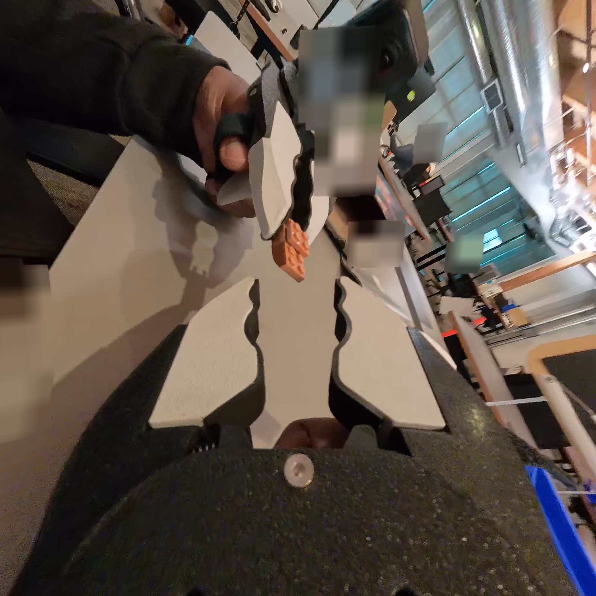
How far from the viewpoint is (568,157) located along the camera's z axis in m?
4.66

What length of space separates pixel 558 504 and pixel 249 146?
0.57 metres

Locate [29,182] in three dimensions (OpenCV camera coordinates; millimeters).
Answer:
(-229, -98, 213)

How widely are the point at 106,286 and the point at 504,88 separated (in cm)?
721.9

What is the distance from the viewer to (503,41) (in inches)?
159.47

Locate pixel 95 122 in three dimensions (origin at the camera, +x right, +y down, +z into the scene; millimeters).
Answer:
(-176, -153, 217)

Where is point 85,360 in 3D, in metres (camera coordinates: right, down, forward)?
(-0.113, 0.033, 0.133)

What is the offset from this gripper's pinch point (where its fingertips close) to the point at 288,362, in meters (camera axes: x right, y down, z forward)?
(-0.009, 0.070, 0.092)

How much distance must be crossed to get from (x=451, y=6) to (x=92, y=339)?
775.9 centimetres

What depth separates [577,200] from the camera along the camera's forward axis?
15.610 ft

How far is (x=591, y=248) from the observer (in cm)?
479.5

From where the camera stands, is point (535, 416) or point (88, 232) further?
point (535, 416)

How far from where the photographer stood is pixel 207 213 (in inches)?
9.78

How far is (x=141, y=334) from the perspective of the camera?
6.20 inches

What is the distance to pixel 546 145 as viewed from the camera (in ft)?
15.28

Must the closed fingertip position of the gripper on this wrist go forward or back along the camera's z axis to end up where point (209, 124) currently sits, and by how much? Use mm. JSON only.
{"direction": "forward", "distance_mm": 57}

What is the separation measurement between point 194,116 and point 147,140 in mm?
59

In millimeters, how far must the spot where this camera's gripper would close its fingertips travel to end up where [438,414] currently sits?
96

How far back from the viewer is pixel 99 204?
0.17 m

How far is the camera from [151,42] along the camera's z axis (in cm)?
20.1

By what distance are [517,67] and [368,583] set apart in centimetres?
680.3

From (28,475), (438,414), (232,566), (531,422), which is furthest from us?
(531,422)

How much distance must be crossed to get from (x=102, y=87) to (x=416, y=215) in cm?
304.0

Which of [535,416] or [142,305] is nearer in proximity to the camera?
[142,305]

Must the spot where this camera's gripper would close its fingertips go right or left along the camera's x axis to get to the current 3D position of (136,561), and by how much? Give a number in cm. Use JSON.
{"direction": "left", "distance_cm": 2.5}

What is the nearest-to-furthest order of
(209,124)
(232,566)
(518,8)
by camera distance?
(232,566), (209,124), (518,8)

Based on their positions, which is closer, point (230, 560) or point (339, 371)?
point (230, 560)
